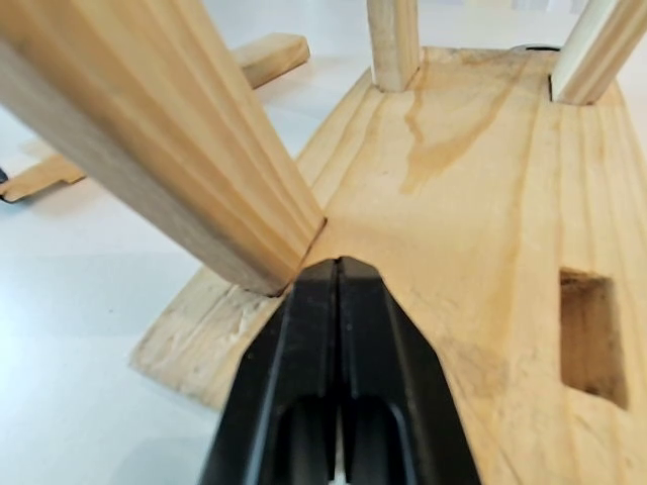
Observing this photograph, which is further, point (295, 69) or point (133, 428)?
point (295, 69)

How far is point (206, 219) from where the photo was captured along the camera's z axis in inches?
2.80

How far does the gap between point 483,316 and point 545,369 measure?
19mm

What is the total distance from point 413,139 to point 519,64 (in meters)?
0.099

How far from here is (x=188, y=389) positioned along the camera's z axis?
8.4 cm

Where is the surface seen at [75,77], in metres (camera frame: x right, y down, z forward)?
(-0.040, -0.028, 0.048)

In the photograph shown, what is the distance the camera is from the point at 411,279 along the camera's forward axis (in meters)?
0.098

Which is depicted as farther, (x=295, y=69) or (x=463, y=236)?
(x=295, y=69)

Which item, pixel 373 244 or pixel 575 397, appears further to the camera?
pixel 373 244

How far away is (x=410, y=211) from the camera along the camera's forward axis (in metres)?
0.116

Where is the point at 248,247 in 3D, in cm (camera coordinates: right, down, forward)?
(-2.1, -0.3, 8.2)

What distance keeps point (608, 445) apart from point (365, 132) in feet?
0.467

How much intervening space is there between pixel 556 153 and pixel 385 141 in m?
0.071

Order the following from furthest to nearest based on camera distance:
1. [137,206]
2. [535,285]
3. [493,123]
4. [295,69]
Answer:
[295,69] > [493,123] > [535,285] > [137,206]

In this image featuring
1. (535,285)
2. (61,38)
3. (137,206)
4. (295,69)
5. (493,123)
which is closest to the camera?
(61,38)

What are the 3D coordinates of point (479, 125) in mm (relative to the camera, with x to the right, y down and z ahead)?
(71, -62, 145)

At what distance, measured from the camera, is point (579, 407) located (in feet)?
0.244

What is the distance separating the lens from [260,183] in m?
0.084

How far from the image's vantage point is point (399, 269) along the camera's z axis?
10.1 centimetres

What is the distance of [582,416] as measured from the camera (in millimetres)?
73

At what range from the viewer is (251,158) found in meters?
0.080
